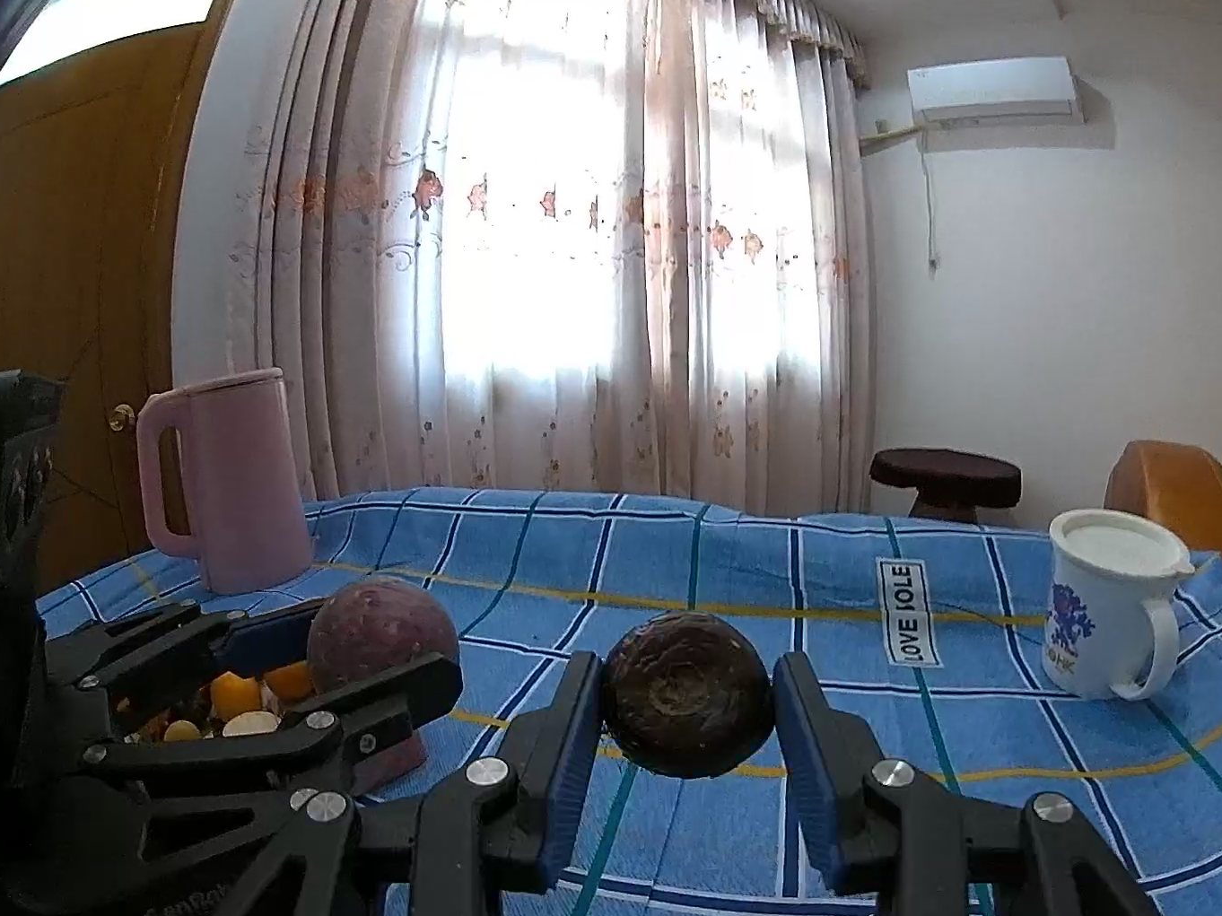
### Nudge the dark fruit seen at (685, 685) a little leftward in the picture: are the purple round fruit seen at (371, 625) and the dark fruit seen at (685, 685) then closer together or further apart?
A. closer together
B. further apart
A

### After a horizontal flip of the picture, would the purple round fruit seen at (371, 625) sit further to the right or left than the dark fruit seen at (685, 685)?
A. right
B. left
A

